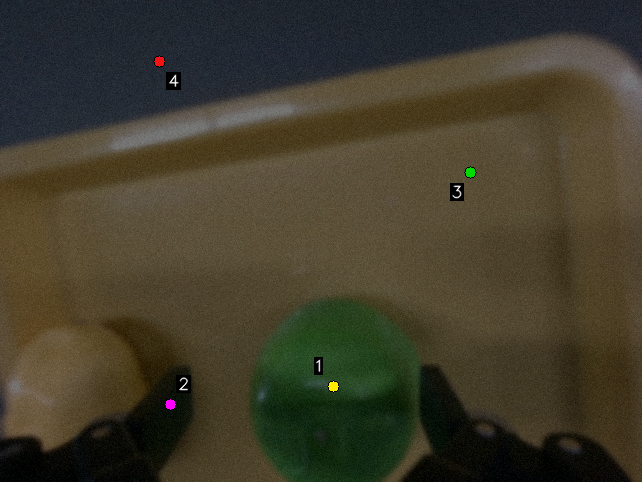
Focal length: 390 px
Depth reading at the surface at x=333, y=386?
The surface at x=333, y=386 is at a depth of 14 cm.
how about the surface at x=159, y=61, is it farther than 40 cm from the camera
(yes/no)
No
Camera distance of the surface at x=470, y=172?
The surface at x=470, y=172 sits 19 cm from the camera.
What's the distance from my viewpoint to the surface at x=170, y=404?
Relative to the camera, the surface at x=170, y=404 sits at a depth of 13 cm.
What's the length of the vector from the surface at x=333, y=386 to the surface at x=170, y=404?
A string stretched from the surface at x=333, y=386 to the surface at x=170, y=404 would measure 6 cm.
